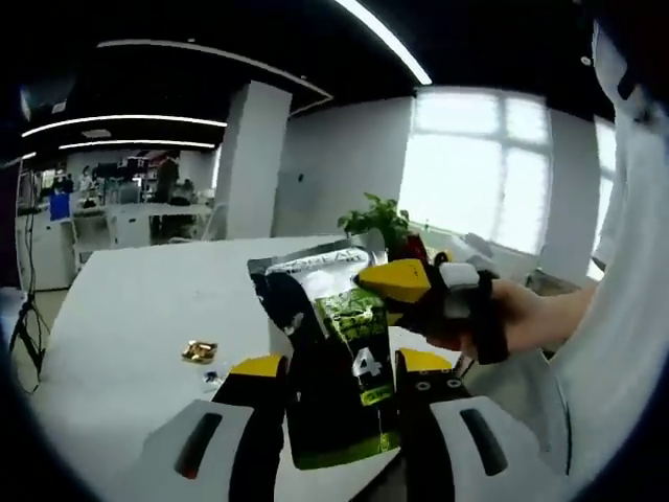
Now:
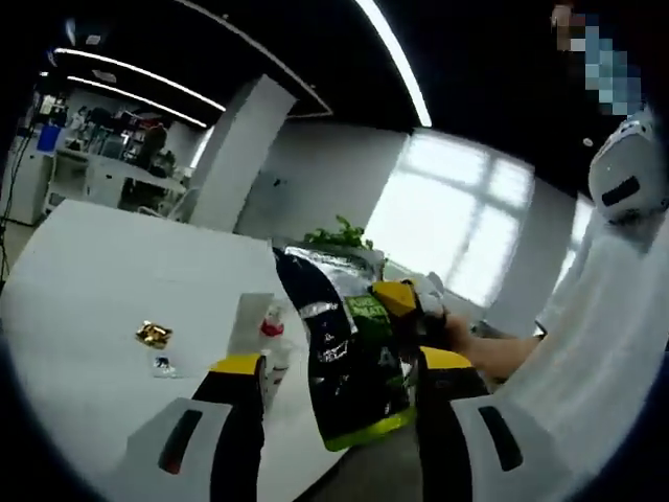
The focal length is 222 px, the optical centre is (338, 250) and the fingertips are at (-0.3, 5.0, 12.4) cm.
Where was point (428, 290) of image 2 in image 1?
[463, 256]
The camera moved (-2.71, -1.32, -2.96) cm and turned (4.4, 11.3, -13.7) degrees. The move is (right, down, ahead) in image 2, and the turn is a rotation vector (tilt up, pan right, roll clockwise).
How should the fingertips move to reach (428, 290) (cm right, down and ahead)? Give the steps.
Same point in image 1: (463, 256)
Lens distortion: too large to triangulate
Depth by eye: about 27.0 cm
Right of the camera: about 11.7 cm
Down from the camera: about 5.2 cm
Offset = (right, down, depth) - fingertips = (11.7, 5.2, 27.0) - (-0.3, 5.0, 12.4) = (12.0, 0.2, 14.6) cm
Between the fingers? no
